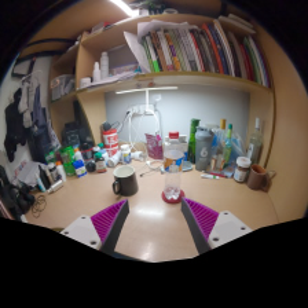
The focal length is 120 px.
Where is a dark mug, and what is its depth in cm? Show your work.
Pixel: (125, 180)
Edge pixels: (114, 180), (136, 180)
Size in pixels = 136 − 114 = 22 px
True size ≈ 8.8 cm
Depth = focal length × true size / size in pixels = 120 × 8.8 / 22 = 48.0 cm
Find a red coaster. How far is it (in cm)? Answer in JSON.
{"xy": [172, 201], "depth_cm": 42.1}
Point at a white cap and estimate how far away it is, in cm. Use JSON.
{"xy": [242, 161], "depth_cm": 46.5}
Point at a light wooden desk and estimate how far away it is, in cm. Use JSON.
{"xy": [151, 227], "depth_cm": 32.8}
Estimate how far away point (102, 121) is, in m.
0.791
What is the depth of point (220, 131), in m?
0.510
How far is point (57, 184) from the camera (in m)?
0.453
